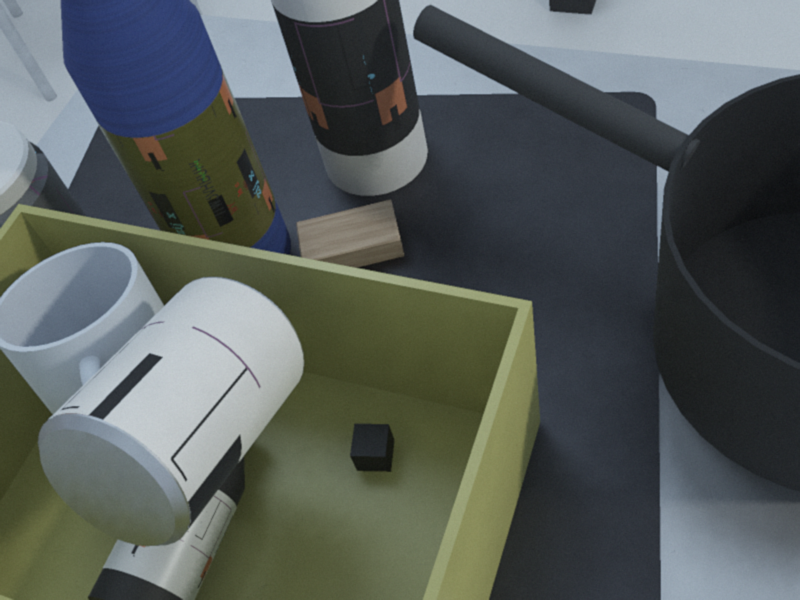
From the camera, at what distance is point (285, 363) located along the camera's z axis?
1.388 ft

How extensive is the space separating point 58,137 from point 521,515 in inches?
19.33

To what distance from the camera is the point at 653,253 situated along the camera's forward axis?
0.572 m

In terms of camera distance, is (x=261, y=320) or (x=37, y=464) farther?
(x=37, y=464)

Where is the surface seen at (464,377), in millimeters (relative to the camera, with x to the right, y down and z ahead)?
(35, 42, 493)

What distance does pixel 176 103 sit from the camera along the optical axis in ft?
1.556

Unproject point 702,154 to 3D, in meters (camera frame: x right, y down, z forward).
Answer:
(0.165, -0.079, 0.491)

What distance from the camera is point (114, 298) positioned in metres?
0.515

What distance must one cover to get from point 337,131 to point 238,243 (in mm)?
100

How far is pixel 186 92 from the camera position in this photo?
47.4 cm

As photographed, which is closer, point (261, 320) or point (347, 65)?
point (261, 320)

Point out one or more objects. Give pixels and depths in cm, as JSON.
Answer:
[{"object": "block", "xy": [352, 236], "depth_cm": 59.5}, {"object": "cube", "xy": [372, 447], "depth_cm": 49.8}]

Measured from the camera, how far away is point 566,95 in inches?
19.21

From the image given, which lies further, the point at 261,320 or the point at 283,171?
the point at 283,171

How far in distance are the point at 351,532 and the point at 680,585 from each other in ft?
0.568

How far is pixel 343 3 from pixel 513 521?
0.993 feet

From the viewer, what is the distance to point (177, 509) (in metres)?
0.362

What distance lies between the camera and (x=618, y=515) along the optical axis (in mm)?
478
